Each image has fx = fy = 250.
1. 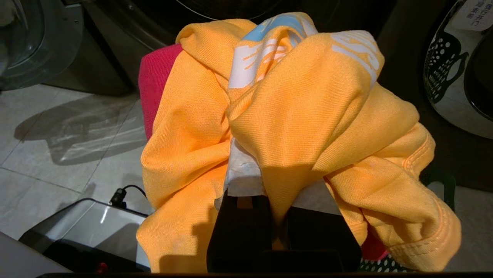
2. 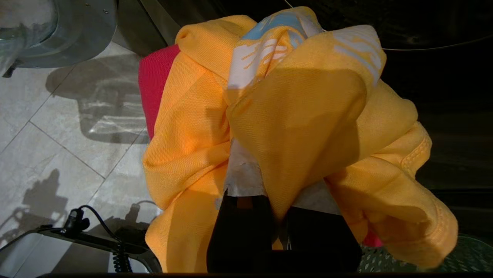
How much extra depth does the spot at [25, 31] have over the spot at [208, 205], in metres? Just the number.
0.227
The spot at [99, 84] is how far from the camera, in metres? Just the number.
0.811
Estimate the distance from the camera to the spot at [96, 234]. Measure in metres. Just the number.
0.705
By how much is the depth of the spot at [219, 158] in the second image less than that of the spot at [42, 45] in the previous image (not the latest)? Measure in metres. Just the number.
0.459
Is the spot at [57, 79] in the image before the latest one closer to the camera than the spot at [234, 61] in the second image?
no
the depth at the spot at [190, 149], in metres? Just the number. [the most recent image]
0.115
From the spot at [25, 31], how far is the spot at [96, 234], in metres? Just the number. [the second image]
0.576
